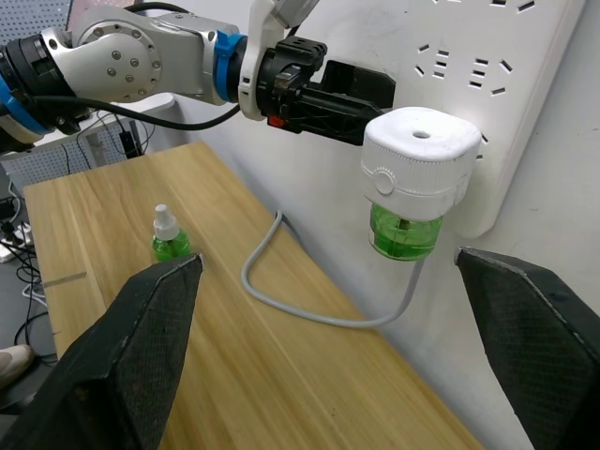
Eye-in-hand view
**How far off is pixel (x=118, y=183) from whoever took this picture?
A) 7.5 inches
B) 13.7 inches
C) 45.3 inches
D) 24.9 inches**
D

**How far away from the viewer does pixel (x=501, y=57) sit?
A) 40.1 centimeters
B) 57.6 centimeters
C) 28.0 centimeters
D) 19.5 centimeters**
D

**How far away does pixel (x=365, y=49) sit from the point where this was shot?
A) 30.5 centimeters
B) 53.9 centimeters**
A

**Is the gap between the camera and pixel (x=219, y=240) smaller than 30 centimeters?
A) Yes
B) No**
B

